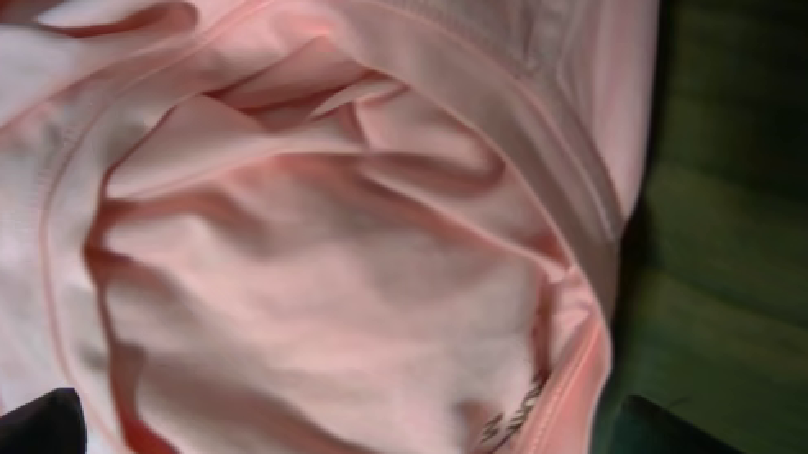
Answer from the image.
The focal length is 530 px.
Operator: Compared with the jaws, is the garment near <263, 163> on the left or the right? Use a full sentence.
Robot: Relative to my fingers, the garment near <263, 163> is on my left.
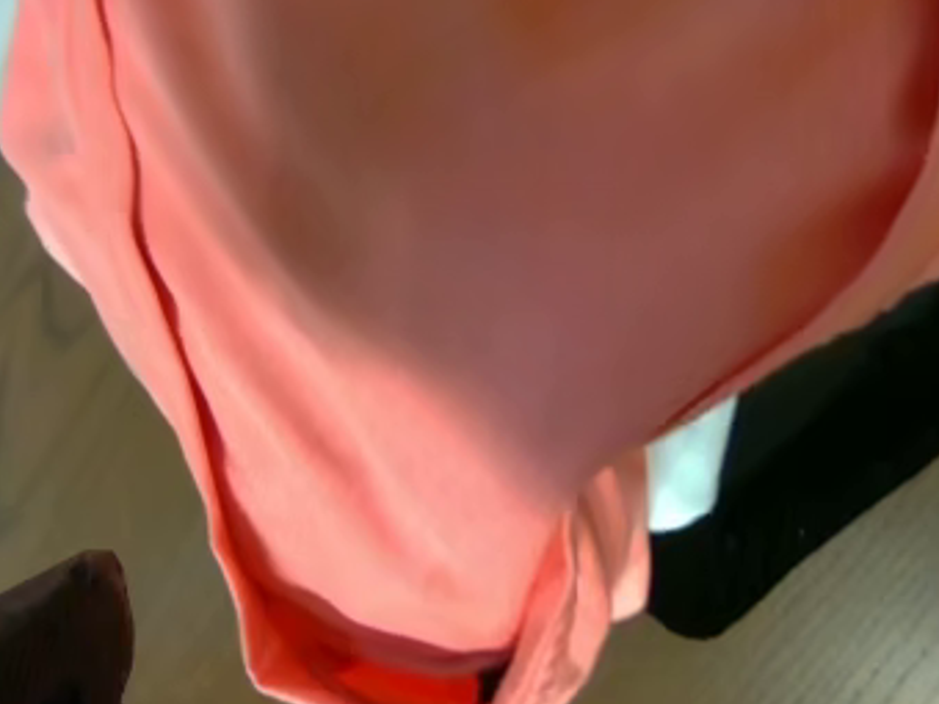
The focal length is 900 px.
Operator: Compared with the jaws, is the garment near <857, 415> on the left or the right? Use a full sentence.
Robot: Relative to my fingers, the garment near <857, 415> is on my right.
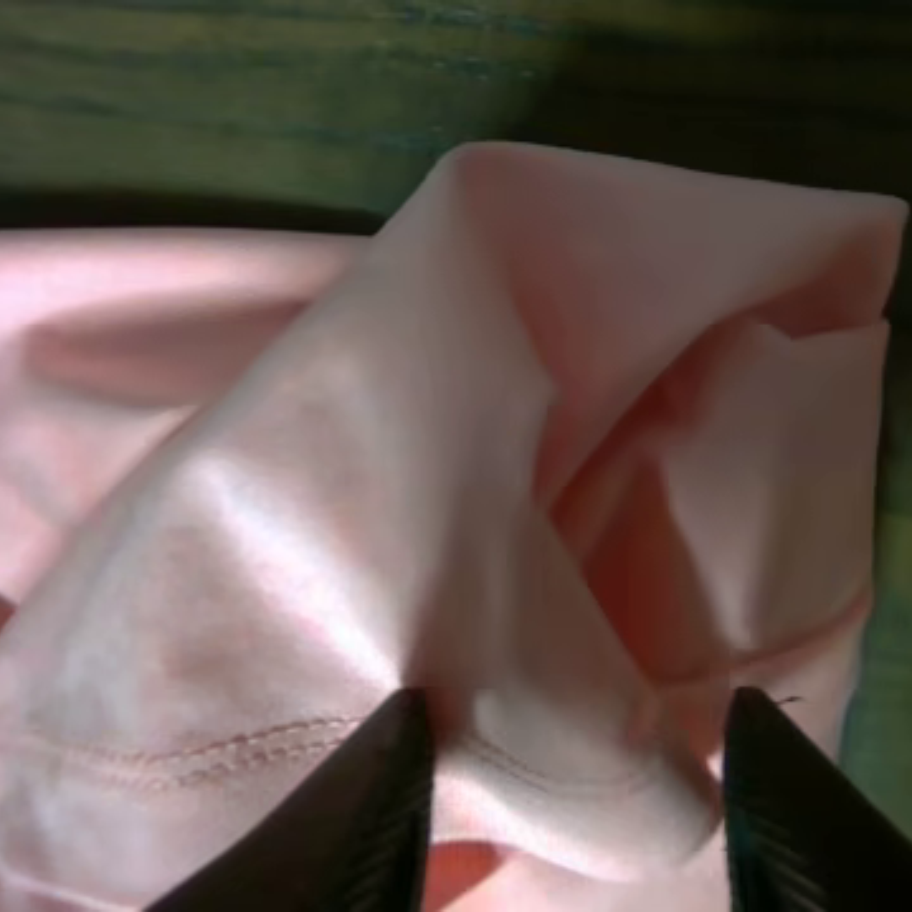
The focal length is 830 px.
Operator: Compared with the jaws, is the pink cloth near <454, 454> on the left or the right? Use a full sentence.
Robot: Relative to my fingers, the pink cloth near <454, 454> is on my left.
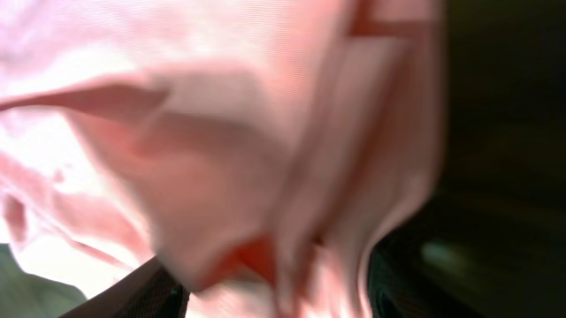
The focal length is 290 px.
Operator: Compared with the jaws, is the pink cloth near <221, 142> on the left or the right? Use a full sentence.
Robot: Relative to my fingers, the pink cloth near <221, 142> is on my left.
